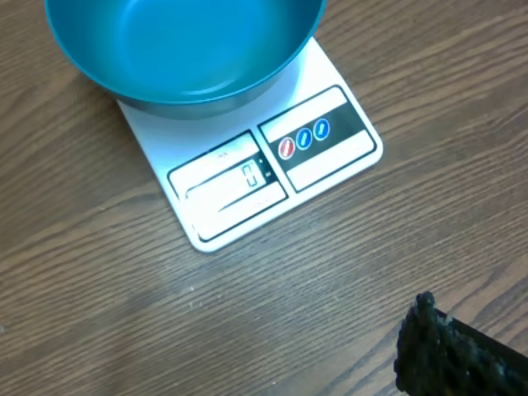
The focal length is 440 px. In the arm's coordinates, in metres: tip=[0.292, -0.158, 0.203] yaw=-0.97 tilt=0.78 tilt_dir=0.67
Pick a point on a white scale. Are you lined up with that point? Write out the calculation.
White scale: at (243, 163)
Spot straight below the gripper: (219, 318)
Offset right in the image ~ 0.018 m
Offset up in the image ~ 0.104 m
Image right, in the arm's axes = (cos(yaw), sin(yaw)) = (cos(-0.97), sin(-0.97)) = (0.565, -0.825)
Image up, in the arm's axes = (-sin(yaw), cos(yaw)) = (0.825, 0.565)
Move = offset right * image right + offset up * image up = 0.018 * (0.565, -0.825) + 0.104 * (0.825, 0.565) = (0.096, 0.044) m
Goal = tip + move = (0.292, -0.158) + (0.096, 0.044) = (0.388, -0.114) m
Distance to move = sqrt(0.096**2 + 0.044**2) = 0.106 m
Lined up (within 0.02 m)? 0.106 >= 0.02, so no
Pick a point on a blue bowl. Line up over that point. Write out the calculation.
Blue bowl: at (183, 8)
Spot straight below the gripper: (219, 318)
Offset right in the image ~ -0.024 m
Offset up in the image ~ 0.216 m
Image right, in the arm's axes = (cos(yaw), sin(yaw)) = (cos(-0.97), sin(-0.97)) = (0.565, -0.825)
Image up, in the arm's axes = (-sin(yaw), cos(yaw)) = (0.825, 0.565)
Move = offset right * image right + offset up * image up = -0.024 * (0.565, -0.825) + 0.216 * (0.825, 0.565) = (0.165, 0.142) m
Goal = tip + move = (0.292, -0.158) + (0.165, 0.142) = (0.457, -0.016) m
Distance to move = sqrt(0.165**2 + 0.142**2) = 0.218 m
Lined up already (within 0.02 m)? 0.218 >= 0.02, so no
